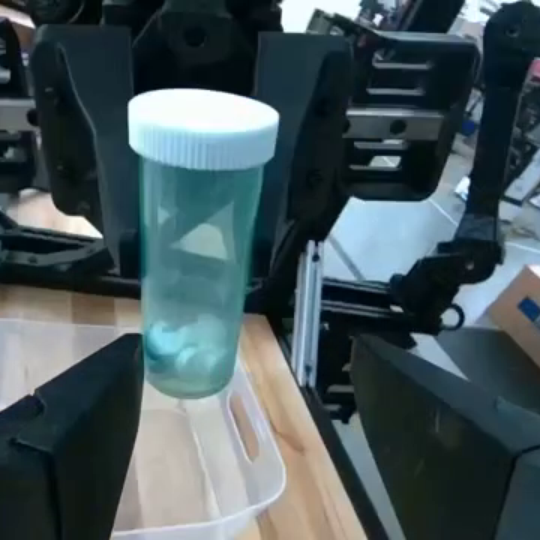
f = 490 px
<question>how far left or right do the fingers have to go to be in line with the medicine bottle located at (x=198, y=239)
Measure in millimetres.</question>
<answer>left by 13</answer>
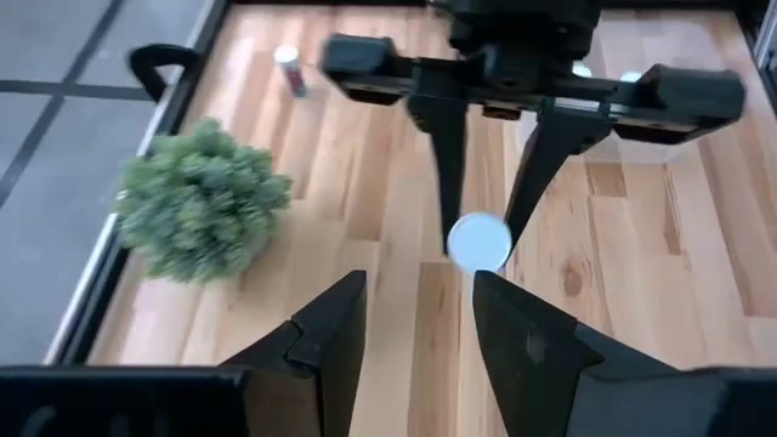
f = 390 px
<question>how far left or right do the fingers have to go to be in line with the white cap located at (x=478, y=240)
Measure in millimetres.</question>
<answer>right by 28</answer>
